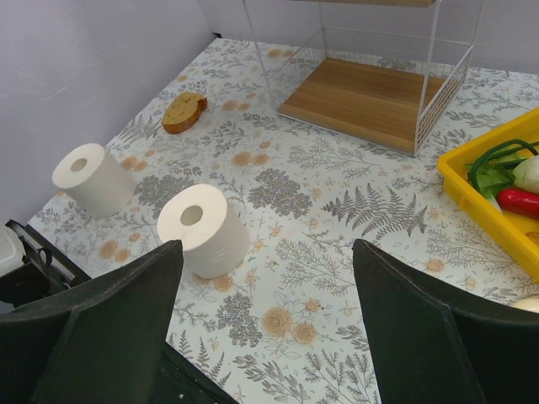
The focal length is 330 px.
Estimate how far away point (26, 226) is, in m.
0.717
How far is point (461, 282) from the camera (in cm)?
41.9
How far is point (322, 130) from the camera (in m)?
0.636
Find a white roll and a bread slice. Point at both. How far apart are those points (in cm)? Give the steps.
White roll: at (88, 174), depth ≈ 59.1 cm
Bread slice: at (186, 108), depth ≈ 75.8 cm
Difference in the image plane ≈ 21.4 cm
Depth difference = 75.8 − 59.1 = 16.7 cm
Distance = √(difference in the image plane² + depth difference²) = √(21.4² + 16.7²) = 27.1 cm
